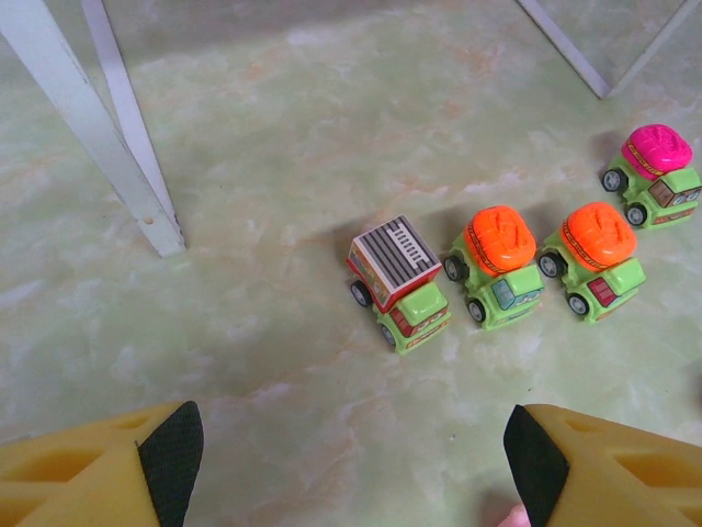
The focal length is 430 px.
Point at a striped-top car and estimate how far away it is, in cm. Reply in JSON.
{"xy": [391, 260], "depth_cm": 17.4}
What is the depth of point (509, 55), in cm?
28.8
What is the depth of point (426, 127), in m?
0.254
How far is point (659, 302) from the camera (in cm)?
22.1
